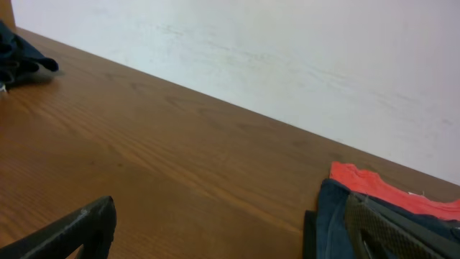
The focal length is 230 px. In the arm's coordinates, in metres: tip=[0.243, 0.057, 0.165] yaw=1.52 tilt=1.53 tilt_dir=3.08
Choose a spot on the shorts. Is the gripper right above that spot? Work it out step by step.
Shorts: at (332, 215)
Going straight down, the gripper lands: below the picture
Offset right in the picture ≈ 0.180 m
Offset up in the picture ≈ 0.169 m
Picture right, in the arm's axes = (cos(yaw), sin(yaw)) = (cos(1.52), sin(1.52)) = (0.051, 0.999)
Picture up, in the arm's axes = (-sin(yaw), cos(yaw)) = (-0.999, 0.051)
Move = offset right × picture right + offset up × picture up = 0.180 × (0.051, 0.999) + 0.169 × (-0.999, 0.051) = (-0.160, 0.188) m
Target = tip + move = (0.243, 0.057) + (-0.160, 0.188) = (0.083, 0.245) m
Distance to move = √((-0.160)² + 0.188²) = 0.247 m
Lined up (within 0.02 m)? 0.247 ≥ 0.02, so no
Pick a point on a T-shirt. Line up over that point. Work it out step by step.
T-shirt: at (380, 191)
Going straight down, the gripper lands: below the picture
Offset right in the picture ≈ 0.322 m
Offset up in the picture ≈ 0.266 m
Picture right, in the arm's axes = (cos(yaw), sin(yaw)) = (cos(1.52), sin(1.52)) = (0.051, 0.999)
Picture up, in the arm's axes = (-sin(yaw), cos(yaw)) = (-0.999, 0.051)
Move = offset right × picture right + offset up × picture up = 0.322 × (0.051, 0.999) + 0.266 × (-0.999, 0.051) = (-0.249, 0.335) m
Target = tip + move = (0.243, 0.057) + (-0.249, 0.335) = (-0.006, 0.392) m
Distance to move = √((-0.249)² + 0.335²) = 0.417 m
Lined up already (within 0.02 m)? 0.417 ≥ 0.02, so no
